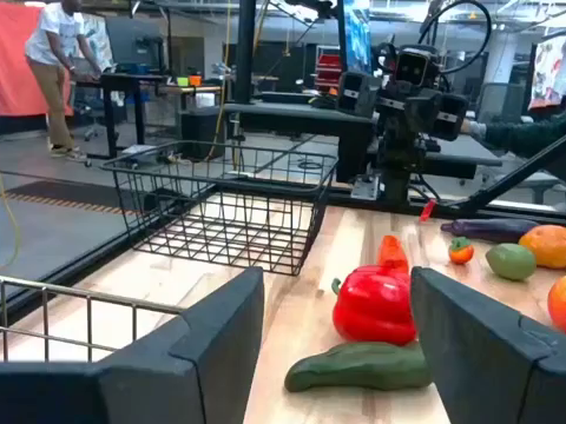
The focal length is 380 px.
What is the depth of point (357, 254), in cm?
56.4
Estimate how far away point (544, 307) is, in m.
0.46
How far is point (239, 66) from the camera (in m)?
1.14
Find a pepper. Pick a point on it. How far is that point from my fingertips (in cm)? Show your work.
Where the fingertips would meet: at (339, 282), depth ~ 11.0 cm
Pepper: at (375, 304), depth ~ 33.8 cm
Ahead = object depth - fingertip depth = 33.8 - 11.0 = 22.8 cm
Right of the fingertips ~ 5.3 cm
Down from the fingertips ~ 5.9 cm
Distance = sqrt(ahead**2 + right**2 + down**2) = sqrt(22.8**2 + 5.3**2 + 5.9**2) = 24.1 cm
